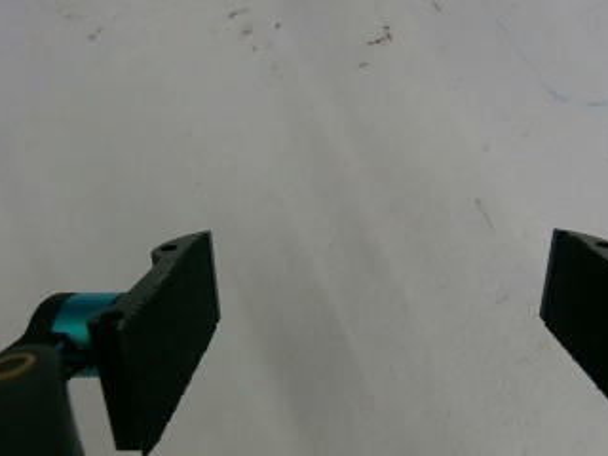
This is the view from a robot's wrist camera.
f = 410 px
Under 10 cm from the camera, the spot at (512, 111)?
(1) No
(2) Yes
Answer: 1
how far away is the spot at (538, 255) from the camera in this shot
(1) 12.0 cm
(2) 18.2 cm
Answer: 2
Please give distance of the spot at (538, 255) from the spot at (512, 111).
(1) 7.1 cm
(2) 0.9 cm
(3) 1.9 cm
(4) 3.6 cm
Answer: 1
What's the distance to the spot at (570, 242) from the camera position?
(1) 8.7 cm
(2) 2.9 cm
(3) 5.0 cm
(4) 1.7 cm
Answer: 1
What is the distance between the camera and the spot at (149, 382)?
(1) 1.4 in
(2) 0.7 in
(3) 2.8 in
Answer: 3
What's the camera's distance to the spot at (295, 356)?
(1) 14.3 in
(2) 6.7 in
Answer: 2
